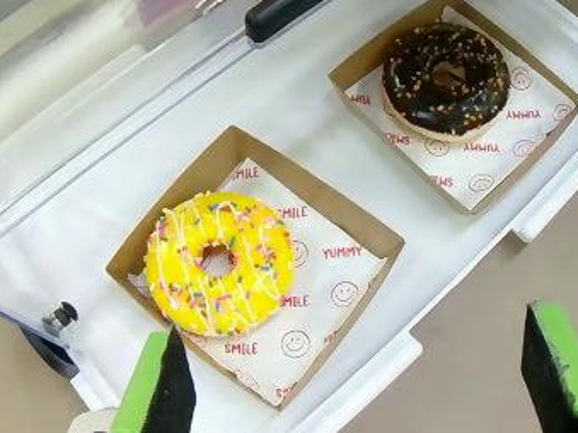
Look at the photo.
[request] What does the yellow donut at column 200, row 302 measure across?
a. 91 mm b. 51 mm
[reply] a.
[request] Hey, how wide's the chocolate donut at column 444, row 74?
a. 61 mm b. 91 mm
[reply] b.
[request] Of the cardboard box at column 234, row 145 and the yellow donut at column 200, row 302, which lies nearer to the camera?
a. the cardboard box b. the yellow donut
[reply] b.
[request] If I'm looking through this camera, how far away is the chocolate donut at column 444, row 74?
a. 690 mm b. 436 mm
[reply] b.
